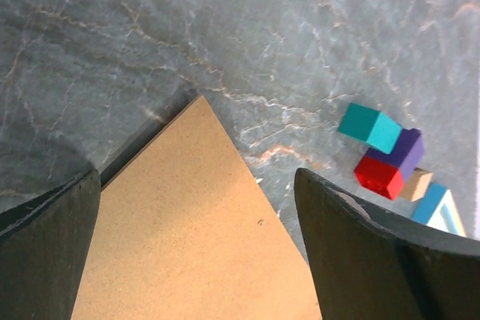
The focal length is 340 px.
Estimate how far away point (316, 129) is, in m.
0.25
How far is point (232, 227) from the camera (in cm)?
22.0
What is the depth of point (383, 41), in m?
0.26
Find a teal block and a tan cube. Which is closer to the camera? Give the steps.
Teal block: pixel (368, 125), depth ≈ 24.6 cm
Tan cube: pixel (414, 190), depth ≈ 33.5 cm
Comparison: 24.6 < 33.5
Closer: teal block
